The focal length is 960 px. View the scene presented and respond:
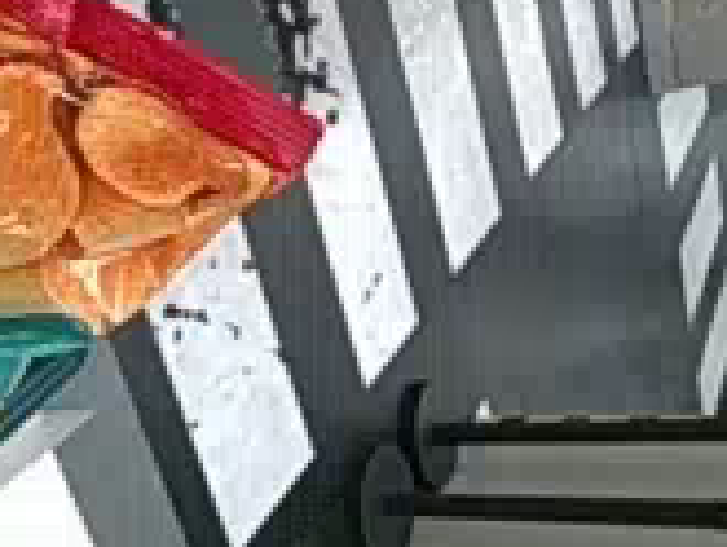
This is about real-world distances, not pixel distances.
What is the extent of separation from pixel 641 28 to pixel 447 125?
126.93 inches

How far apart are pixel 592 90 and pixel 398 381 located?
264.5 centimetres

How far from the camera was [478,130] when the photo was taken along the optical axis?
136.69 inches

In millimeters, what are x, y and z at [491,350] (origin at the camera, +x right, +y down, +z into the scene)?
(418, 271, 3432)

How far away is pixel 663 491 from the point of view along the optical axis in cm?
271.8

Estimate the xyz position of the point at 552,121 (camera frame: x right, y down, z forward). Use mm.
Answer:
(748, -617, 4300)

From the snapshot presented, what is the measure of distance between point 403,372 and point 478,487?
45.9cm

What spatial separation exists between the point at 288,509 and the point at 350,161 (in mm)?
941

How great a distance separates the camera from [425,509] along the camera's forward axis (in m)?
2.486

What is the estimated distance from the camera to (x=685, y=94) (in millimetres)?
7194

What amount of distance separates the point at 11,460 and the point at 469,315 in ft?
9.421

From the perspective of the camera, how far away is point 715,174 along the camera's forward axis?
8173 mm

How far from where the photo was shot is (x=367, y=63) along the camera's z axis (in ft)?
8.971

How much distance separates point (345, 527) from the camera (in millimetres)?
2405

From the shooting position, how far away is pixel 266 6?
7.469ft

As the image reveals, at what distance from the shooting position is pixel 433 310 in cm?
301.5

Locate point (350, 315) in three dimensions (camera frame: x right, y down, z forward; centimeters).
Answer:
(-4.2, 11.0, 252.0)
